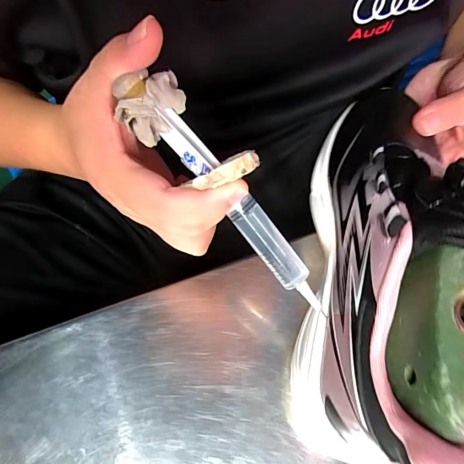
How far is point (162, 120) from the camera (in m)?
0.171
